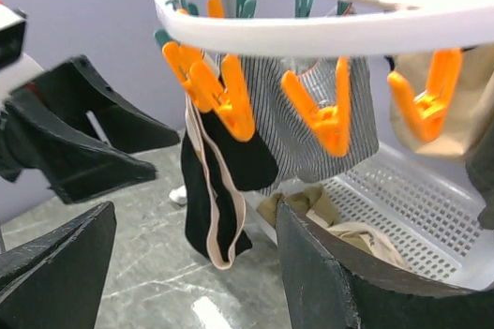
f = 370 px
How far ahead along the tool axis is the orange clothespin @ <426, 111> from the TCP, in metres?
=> 0.063 metres
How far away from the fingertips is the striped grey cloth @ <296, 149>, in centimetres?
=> 40.6 centimetres
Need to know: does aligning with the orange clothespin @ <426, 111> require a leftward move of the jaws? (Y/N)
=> N
